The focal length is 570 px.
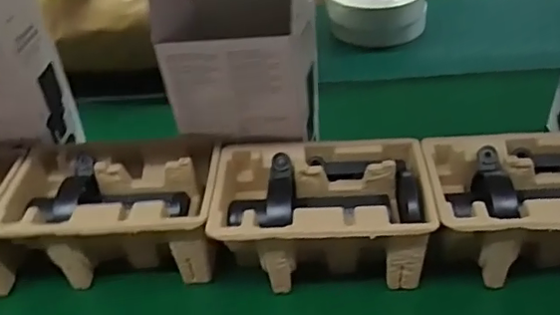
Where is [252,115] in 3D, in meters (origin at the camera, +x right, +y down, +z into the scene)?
(-0.032, -0.049, 0.661)

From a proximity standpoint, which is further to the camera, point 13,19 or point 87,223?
point 13,19

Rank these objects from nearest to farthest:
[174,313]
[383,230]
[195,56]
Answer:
[383,230], [195,56], [174,313]

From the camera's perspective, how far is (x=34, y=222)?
1.935 feet

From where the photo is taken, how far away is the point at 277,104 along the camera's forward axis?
25.64 inches

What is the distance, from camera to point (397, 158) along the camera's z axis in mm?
632

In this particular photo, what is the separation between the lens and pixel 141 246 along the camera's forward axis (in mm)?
633

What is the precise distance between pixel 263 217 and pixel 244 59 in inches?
7.00

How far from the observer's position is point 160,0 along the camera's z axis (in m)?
0.61

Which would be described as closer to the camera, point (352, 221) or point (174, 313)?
point (352, 221)

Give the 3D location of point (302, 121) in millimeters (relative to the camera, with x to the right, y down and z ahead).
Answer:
(27, -43, 667)

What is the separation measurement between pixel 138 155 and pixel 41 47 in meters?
0.19

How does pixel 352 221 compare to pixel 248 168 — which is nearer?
pixel 352 221

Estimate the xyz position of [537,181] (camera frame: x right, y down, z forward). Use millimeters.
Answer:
(285, 27, 614)

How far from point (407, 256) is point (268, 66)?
9.93 inches

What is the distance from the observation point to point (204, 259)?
0.61m

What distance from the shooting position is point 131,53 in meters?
0.90

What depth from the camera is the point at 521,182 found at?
0.60 metres

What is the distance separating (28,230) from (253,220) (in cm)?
22.6

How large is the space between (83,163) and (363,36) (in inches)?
21.59

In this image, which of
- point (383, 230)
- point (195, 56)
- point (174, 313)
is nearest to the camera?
point (383, 230)

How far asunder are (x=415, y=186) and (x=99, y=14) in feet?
1.90

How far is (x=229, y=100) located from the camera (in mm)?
651
